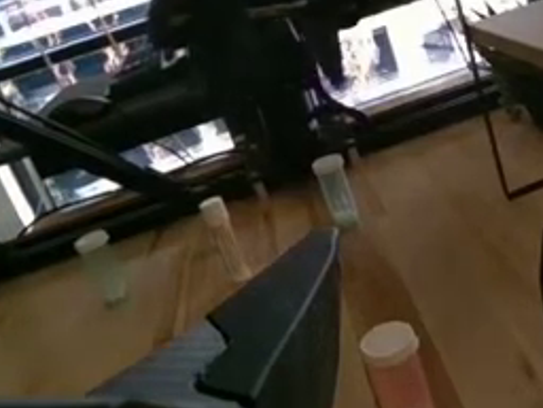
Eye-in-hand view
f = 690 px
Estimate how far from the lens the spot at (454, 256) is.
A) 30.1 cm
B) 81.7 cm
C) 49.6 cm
C
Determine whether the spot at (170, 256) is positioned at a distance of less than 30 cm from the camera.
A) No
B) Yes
A
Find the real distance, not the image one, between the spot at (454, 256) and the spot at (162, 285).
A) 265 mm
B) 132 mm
A
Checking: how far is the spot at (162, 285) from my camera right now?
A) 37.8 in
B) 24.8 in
B
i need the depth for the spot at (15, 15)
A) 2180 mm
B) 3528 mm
B
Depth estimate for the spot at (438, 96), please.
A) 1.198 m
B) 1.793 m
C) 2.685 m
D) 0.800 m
D
